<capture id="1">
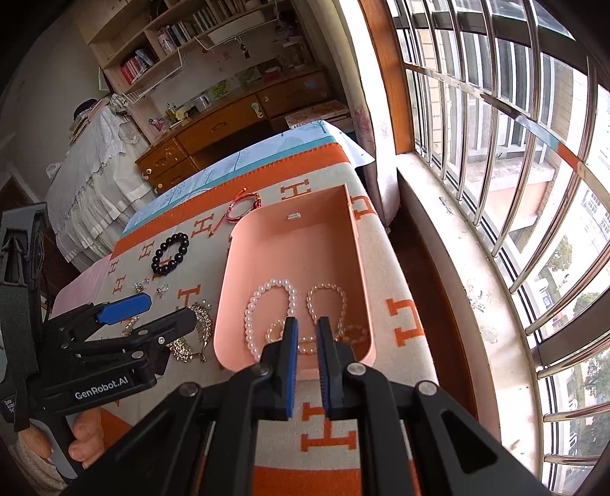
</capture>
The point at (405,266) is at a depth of 910 mm.
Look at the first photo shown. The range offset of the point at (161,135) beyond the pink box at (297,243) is 894 mm.
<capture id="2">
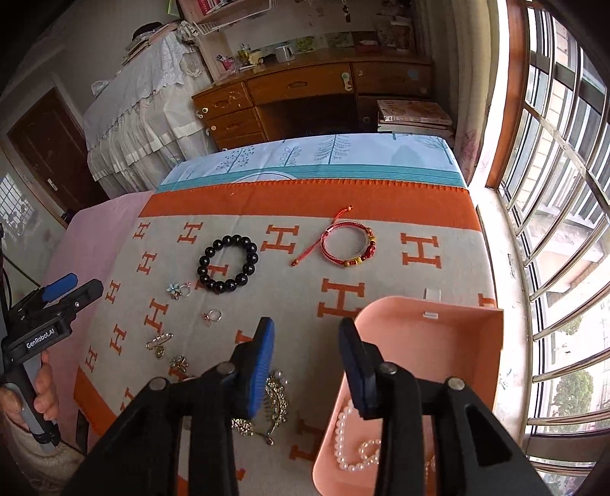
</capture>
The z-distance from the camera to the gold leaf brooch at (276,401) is 196 mm.
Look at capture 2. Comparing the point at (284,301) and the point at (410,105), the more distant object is the point at (410,105).
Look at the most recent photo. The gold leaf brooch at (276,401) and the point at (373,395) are 167 mm apart.
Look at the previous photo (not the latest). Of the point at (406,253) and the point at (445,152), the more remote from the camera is the point at (406,253).
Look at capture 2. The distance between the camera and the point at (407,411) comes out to 53 mm.
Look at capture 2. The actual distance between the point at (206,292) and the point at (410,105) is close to 871 mm.
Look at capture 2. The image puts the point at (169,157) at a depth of 1186 mm.
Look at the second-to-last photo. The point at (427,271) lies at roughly 854 mm from the camera.
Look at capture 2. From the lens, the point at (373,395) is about 65 mm away.
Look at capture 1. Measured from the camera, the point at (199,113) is 1000 mm away.
